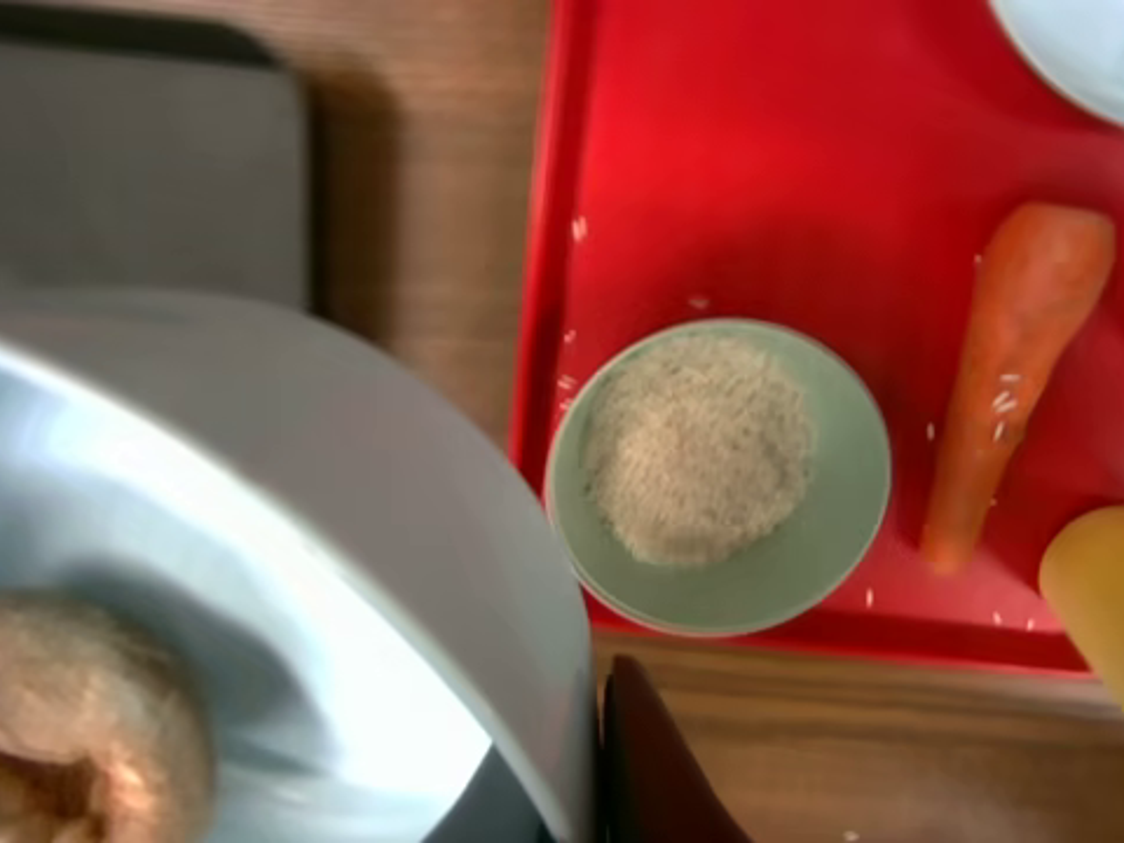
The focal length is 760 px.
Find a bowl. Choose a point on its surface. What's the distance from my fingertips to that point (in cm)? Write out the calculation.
Where the fingertips would meet: pixel (590, 693), depth ≈ 9.5 cm
Bowl: pixel (741, 595), depth ≈ 29.7 cm
Ahead = object depth − fingertip depth = 29.7 − 9.5 = 20.2 cm
Right of the fingertips ≈ 5.7 cm
Down from the fingertips ≈ 3.3 cm
Total distance = √(ahead² + right² + down²) = √(20.2² + 5.7² + 3.3²) = 21.2 cm
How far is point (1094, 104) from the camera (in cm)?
25.0
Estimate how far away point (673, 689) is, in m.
0.352
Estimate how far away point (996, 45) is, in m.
0.258
